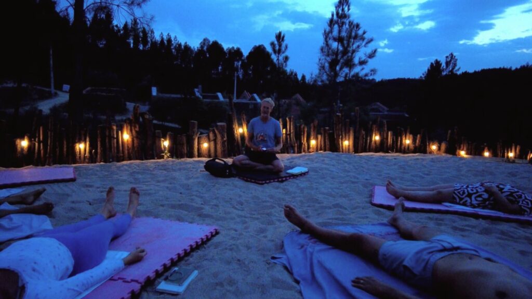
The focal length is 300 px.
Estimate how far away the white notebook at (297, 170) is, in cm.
520.3
